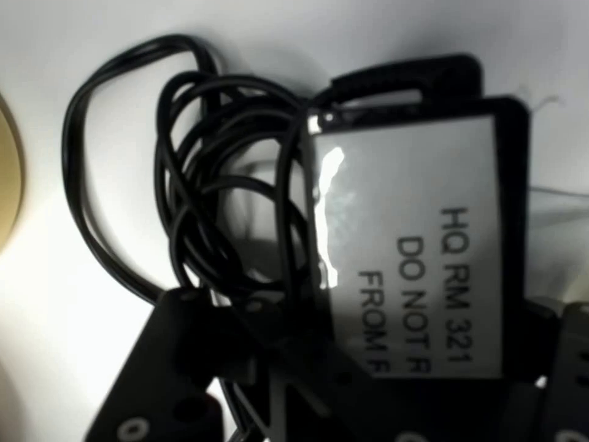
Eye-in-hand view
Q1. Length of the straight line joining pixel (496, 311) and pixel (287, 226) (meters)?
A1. 0.062 m

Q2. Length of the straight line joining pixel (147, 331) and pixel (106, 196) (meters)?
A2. 0.085 m

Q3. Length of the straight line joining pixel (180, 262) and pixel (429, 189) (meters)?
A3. 0.092 m

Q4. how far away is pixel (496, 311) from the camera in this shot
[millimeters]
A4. 111 mm

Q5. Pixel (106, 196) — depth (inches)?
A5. 6.9 in

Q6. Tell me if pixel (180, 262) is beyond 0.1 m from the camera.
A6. yes

